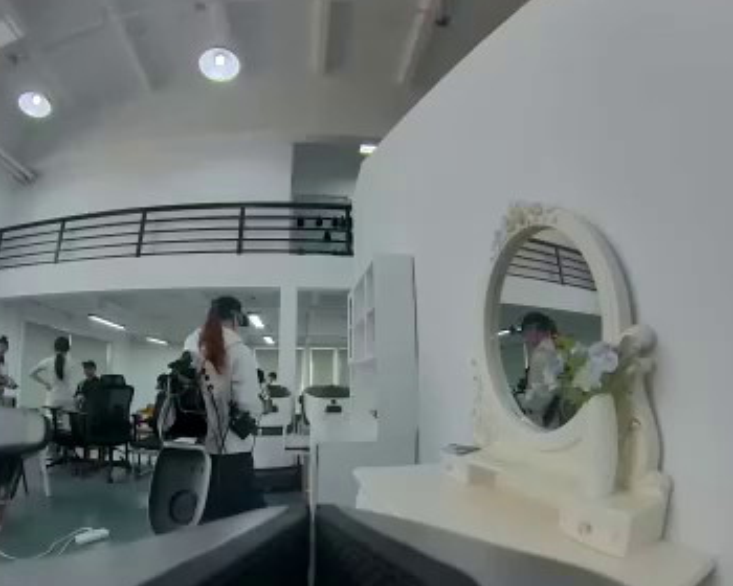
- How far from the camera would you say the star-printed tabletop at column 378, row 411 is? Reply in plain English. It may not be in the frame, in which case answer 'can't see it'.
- can't see it
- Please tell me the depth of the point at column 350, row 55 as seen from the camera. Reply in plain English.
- Maybe 411 centimeters.
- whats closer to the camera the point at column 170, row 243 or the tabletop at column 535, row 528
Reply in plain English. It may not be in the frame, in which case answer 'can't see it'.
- The tabletop at column 535, row 528 is nearer.
